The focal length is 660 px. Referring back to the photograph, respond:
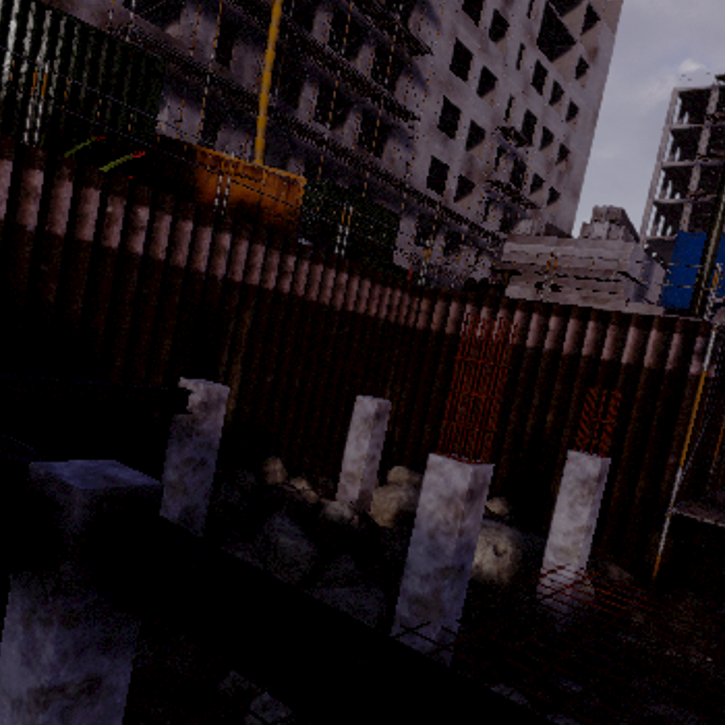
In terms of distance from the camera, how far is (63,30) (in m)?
11.8

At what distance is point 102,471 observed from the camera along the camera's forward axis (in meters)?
4.29

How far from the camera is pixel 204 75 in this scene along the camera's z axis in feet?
99.3

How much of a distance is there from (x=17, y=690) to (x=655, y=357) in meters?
15.2

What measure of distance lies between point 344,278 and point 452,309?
3.83 metres

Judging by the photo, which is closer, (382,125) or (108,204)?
(108,204)

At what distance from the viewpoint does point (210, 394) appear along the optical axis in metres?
11.0

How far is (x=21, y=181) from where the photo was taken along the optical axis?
1054cm

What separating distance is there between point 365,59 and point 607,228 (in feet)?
82.2

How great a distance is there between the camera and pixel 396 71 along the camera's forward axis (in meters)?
43.5

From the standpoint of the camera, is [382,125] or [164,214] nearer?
[164,214]

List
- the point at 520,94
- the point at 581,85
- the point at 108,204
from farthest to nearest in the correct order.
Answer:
1. the point at 581,85
2. the point at 520,94
3. the point at 108,204

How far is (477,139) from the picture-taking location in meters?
53.3

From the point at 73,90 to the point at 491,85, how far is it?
153 ft

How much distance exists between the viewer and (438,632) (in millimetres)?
7913

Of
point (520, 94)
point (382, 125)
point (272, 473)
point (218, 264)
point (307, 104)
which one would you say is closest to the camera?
point (218, 264)

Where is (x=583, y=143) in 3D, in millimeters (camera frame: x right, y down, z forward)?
(21503, -21273, 66859)

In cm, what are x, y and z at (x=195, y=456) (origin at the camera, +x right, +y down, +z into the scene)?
(-280, 159, 1094)

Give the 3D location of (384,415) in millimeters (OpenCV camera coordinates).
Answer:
(473, 1232, 15129)

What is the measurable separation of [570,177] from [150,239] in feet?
199

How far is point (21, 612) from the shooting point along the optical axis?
4074 millimetres

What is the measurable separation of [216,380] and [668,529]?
36.0 feet

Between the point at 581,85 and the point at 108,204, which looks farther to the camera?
the point at 581,85
